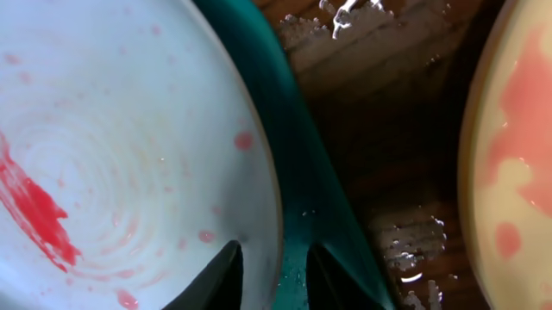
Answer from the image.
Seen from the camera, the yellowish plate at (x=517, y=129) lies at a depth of 7.6 centimeters.
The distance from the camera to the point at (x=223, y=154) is 9.4 centimeters.
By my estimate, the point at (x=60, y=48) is 9.6 centimeters from the camera.
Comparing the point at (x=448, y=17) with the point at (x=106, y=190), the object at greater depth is the point at (x=106, y=190).
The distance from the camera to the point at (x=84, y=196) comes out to 11.2 centimeters.
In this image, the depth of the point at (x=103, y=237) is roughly 11.7 centimeters.
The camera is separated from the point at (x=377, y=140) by 9.2 centimeters.
